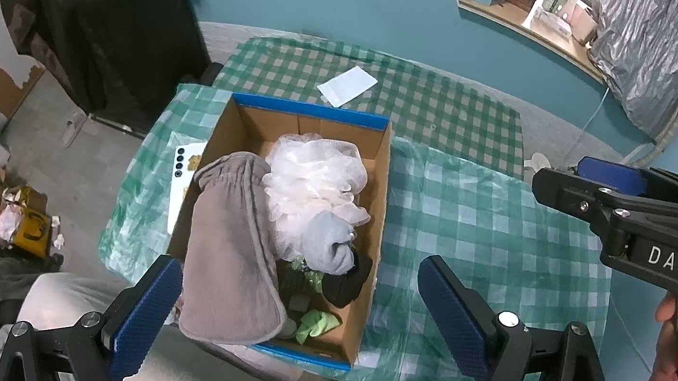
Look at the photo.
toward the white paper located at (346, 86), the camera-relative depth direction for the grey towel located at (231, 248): farther
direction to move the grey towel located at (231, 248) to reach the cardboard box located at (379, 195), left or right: right
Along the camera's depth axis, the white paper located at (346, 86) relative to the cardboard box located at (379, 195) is farther.
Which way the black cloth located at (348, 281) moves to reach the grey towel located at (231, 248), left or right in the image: left.
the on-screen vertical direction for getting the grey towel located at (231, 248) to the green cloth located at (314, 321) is down
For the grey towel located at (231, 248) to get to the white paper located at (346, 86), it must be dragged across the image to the right.
